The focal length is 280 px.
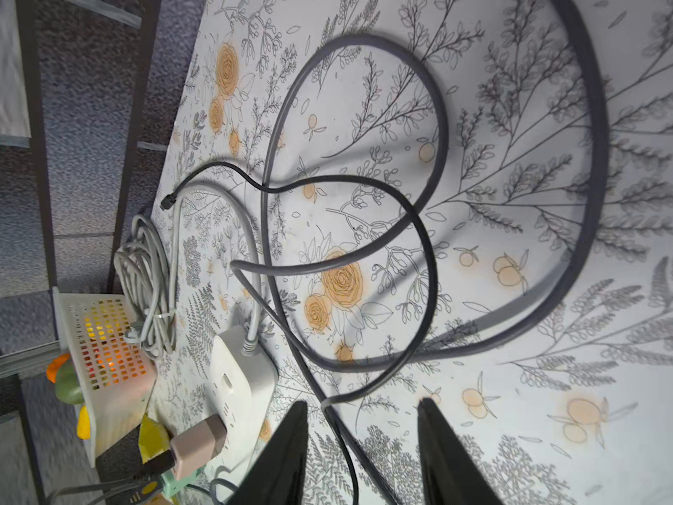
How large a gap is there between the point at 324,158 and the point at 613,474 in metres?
0.21

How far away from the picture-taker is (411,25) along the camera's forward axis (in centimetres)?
14.1

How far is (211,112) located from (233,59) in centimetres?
5.9

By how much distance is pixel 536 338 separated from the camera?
12.3 centimetres

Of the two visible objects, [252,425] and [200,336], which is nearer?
[252,425]

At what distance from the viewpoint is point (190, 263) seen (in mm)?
391

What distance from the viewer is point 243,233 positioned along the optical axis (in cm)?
28.7

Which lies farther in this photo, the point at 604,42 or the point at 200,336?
the point at 200,336

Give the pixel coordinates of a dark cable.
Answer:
(434, 270)

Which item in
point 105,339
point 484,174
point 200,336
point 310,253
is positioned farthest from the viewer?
point 105,339

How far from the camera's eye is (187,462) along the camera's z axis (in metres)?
0.29

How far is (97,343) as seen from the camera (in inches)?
21.92

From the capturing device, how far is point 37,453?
2.240 ft

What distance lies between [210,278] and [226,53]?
22.2cm

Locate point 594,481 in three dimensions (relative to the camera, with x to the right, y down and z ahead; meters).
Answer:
(0.115, 0.095, 0.115)

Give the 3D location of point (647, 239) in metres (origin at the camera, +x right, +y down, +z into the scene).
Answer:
(0.113, -0.004, 0.093)

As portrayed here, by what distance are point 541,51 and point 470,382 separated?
0.480 feet

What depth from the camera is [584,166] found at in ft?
0.33
